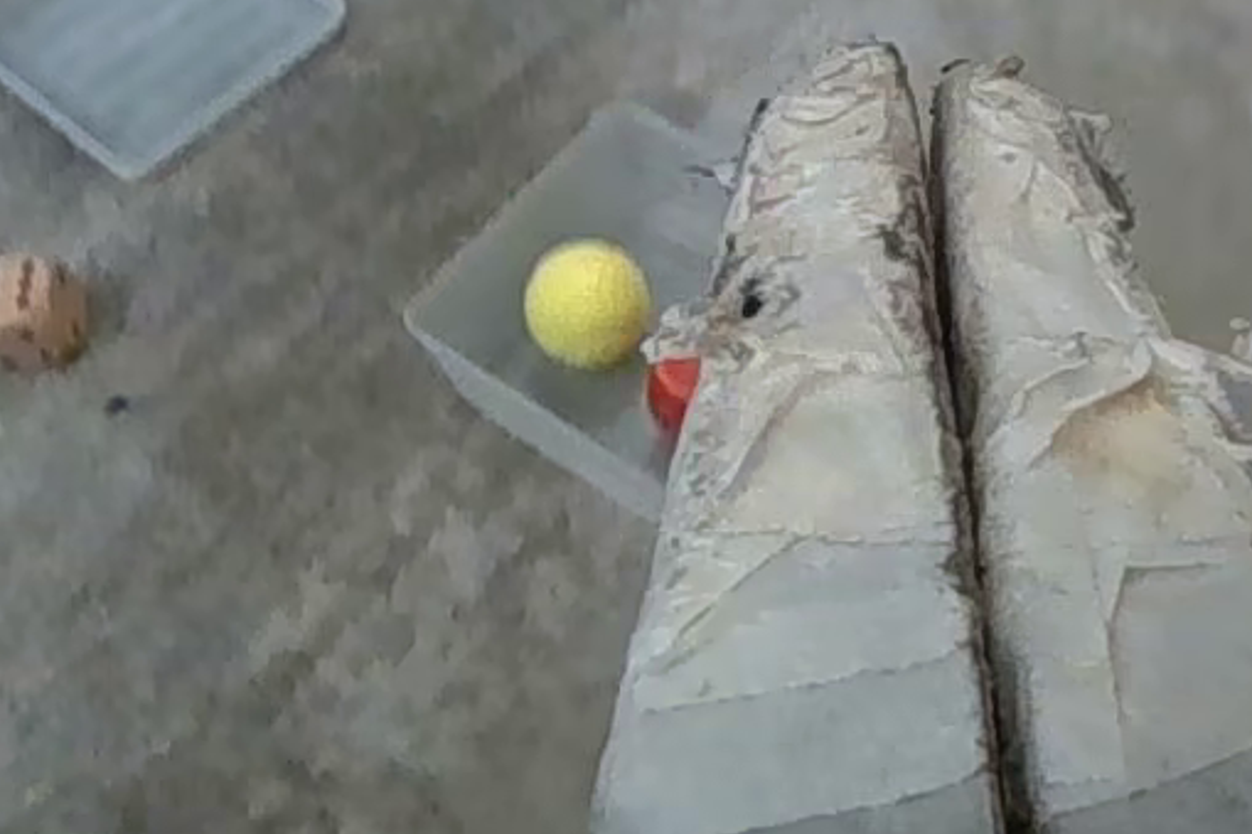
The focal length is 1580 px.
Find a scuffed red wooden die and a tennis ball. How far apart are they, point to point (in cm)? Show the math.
Scuffed red wooden die: pixel (28, 298), depth ≈ 88.0 cm
Tennis ball: pixel (586, 286), depth ≈ 84.2 cm
Offset in the image plane ≈ 31.7 cm
Depth offset = 88.0 - 84.2 = 3.8 cm
Total distance = √(offset in the image plane² + depth offset²) = √(31.7² + 3.8²) = 31.9 cm
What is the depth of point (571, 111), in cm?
100.4
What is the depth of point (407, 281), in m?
0.929
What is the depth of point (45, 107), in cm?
103.6
